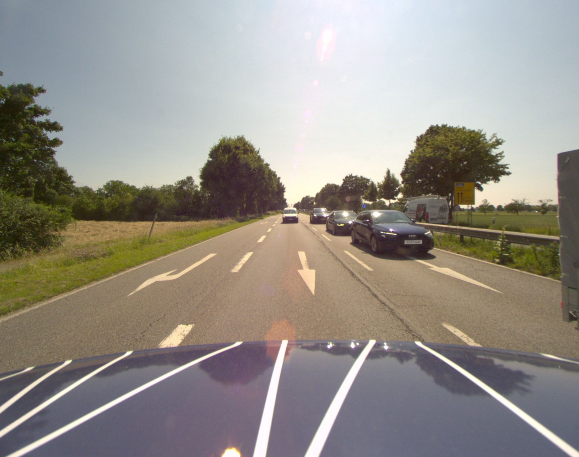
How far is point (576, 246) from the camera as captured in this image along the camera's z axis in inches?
101

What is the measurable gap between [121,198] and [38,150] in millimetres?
47904

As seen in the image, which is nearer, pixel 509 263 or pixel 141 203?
pixel 509 263

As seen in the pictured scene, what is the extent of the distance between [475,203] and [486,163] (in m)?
5.89

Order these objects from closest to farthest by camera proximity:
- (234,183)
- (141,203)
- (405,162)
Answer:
(405,162), (234,183), (141,203)

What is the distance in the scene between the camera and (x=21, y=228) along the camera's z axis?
13345 mm

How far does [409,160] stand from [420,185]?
175 inches

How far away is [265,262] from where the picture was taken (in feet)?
27.3

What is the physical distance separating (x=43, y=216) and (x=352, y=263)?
17.0 meters

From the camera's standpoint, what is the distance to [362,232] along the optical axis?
32.0 feet

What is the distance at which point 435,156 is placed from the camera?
2708cm

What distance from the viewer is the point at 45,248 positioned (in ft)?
48.2

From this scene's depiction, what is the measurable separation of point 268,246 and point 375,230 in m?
4.87

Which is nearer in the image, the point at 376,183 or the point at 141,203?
the point at 141,203

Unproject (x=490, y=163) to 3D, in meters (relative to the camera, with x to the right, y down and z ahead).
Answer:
(20.53, -6.69, 26.46)

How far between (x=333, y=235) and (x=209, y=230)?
1066 centimetres

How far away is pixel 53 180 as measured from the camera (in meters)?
15.8

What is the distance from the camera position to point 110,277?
21.5 feet

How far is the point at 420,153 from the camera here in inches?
1126

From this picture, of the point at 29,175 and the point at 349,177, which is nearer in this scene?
the point at 29,175

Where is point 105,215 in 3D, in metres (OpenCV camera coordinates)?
(-43.81, -3.29, 60.88)

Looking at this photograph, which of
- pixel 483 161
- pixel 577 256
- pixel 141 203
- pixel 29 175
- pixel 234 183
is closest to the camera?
pixel 577 256

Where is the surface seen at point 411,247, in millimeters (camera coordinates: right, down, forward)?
(3594, 552, 7742)
